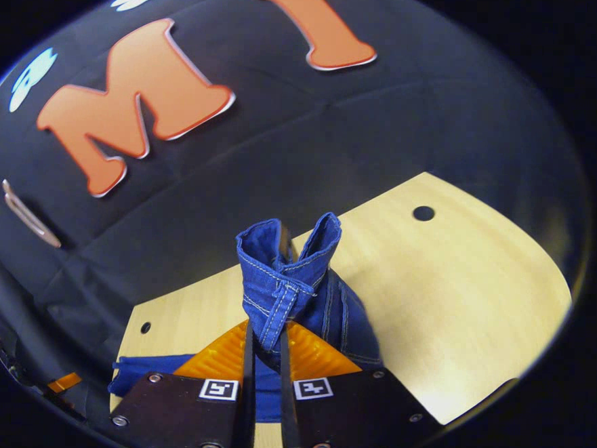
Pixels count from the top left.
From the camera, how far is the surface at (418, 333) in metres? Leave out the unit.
0.240
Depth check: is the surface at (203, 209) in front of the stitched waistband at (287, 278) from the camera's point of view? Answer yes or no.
no
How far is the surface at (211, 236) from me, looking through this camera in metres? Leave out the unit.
0.450
